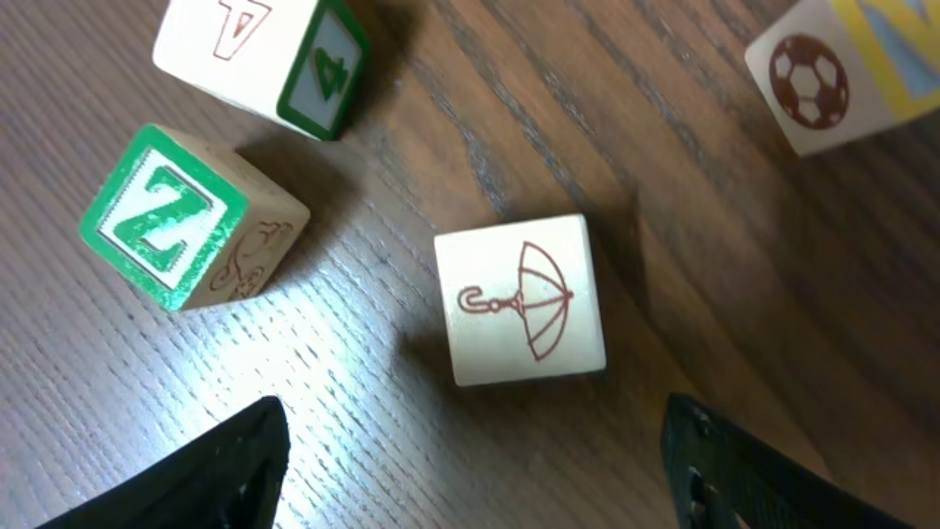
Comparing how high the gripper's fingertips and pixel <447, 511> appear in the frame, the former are higher.
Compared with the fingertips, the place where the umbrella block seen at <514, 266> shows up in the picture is higher.
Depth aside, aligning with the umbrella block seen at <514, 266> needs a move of 0.9 cm to the right and 3.2 cm up.
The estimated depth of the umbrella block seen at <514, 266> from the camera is 9.1 cm.
